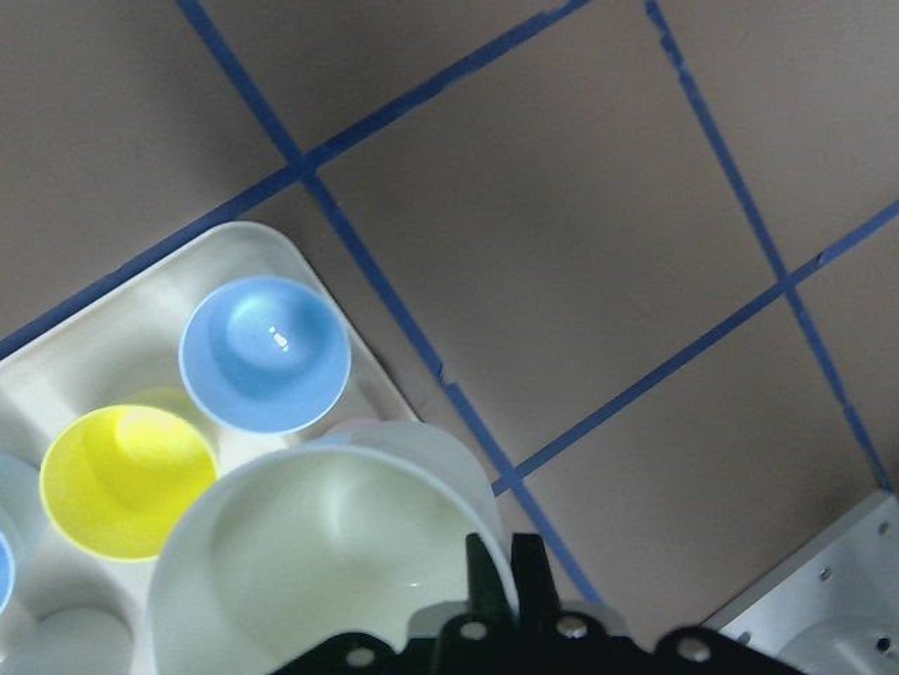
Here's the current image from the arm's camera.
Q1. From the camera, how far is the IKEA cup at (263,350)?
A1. I'd say 36.2 cm.

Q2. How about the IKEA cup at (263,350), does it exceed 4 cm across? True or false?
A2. true

